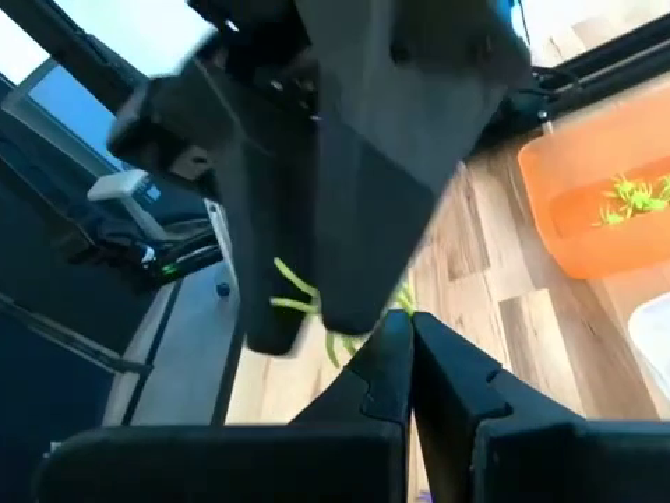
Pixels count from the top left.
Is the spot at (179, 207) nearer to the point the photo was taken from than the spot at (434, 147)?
no
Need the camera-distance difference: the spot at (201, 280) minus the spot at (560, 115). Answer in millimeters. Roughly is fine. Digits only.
1973
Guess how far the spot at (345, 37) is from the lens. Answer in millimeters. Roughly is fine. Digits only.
87
